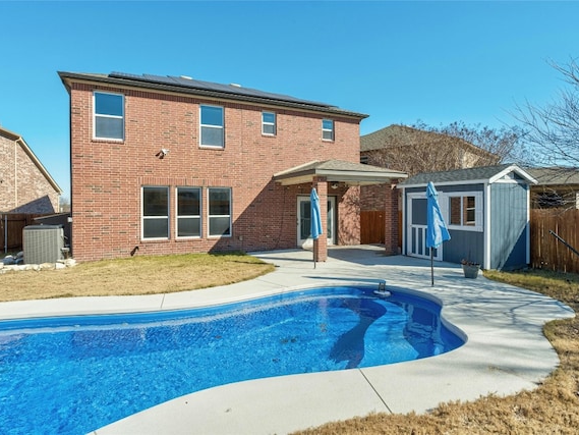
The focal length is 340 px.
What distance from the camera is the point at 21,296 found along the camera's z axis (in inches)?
308

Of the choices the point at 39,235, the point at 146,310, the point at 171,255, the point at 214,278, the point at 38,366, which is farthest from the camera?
the point at 171,255

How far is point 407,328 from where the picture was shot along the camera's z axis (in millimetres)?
6996

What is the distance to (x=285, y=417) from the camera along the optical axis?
3285 millimetres

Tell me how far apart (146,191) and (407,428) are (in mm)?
13038

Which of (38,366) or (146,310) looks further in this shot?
(146,310)

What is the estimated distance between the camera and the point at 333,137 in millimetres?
17979

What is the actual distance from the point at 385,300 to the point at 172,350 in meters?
5.23

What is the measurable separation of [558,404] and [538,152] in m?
6.41

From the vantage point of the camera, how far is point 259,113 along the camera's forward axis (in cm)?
1591

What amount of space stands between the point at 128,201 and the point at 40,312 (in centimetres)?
706

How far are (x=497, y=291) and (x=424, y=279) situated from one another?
6.18 feet

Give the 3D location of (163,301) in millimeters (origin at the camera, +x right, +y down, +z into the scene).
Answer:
(-2826, 1866, 7612)

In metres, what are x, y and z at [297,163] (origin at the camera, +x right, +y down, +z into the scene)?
(0.40, -2.67, 16.83)

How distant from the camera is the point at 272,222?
52.7 ft

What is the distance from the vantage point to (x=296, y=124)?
16.8 metres

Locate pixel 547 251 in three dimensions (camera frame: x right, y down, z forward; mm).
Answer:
(8747, 1135, 11582)

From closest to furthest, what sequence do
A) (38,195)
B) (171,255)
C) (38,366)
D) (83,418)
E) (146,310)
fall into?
(83,418) → (38,366) → (146,310) → (171,255) → (38,195)

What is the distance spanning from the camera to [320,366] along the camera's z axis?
534cm

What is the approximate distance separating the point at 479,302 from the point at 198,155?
11.6 m

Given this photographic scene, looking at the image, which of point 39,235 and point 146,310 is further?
point 39,235

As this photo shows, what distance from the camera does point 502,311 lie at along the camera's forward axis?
6.71 metres
